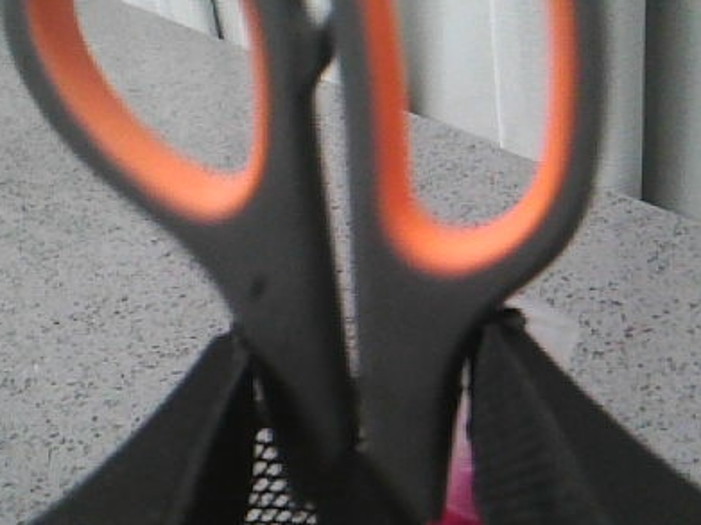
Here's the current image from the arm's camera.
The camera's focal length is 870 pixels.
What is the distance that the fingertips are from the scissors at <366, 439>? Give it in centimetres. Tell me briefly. The separation between the fingertips and the scissors at <366, 439> measures 0.7 cm.
